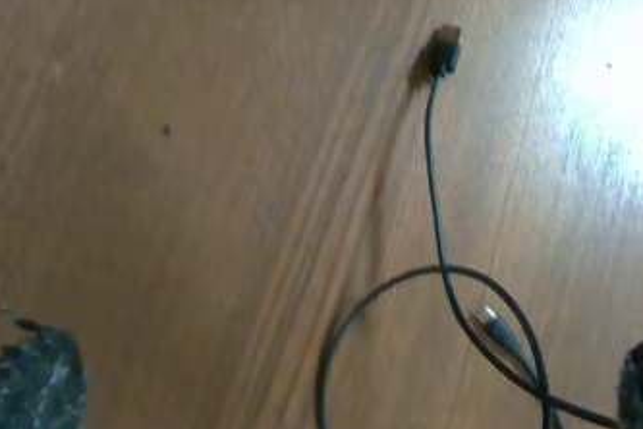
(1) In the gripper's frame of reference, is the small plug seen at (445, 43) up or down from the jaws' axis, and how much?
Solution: Down by 2.7 cm
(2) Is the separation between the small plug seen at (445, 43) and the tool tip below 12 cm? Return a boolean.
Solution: False
